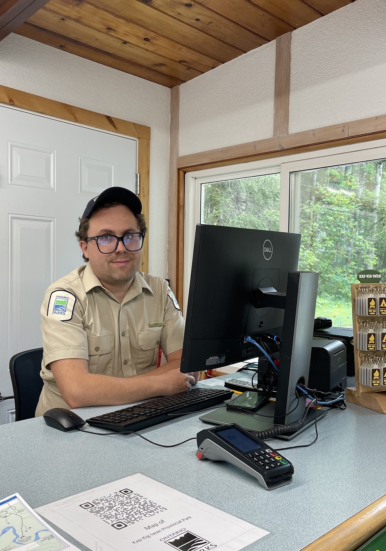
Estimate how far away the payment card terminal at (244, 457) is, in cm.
92.1
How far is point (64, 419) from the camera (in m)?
1.16
